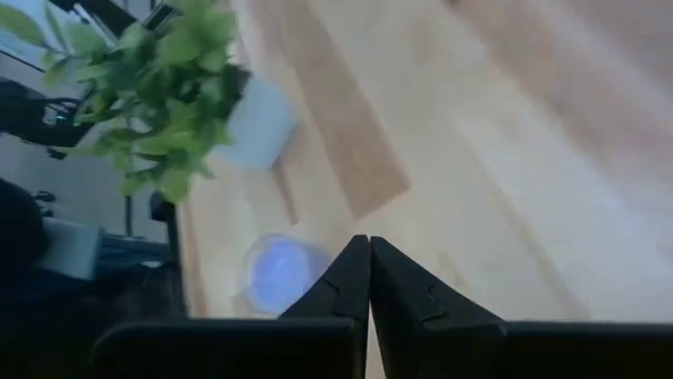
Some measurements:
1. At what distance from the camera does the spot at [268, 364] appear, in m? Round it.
~0.04 metres
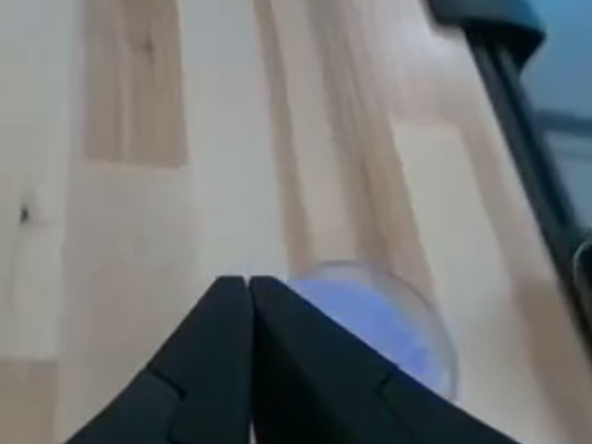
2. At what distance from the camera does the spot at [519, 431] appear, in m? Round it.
~0.25 metres
